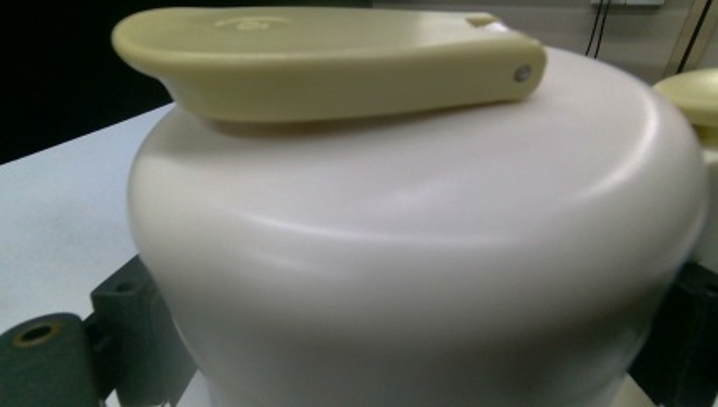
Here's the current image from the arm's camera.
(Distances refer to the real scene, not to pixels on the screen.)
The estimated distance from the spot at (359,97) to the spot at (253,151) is 0.9 inches.
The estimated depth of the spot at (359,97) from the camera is 2.6 inches.
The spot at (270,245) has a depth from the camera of 2.1 inches.
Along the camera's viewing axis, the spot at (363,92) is 2.6 inches out.
